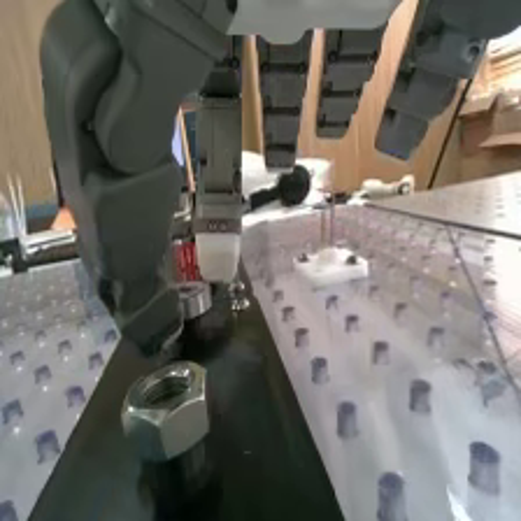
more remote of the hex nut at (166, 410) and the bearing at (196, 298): the bearing
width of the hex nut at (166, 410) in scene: 1.9 cm
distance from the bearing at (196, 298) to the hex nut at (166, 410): 6.6 cm
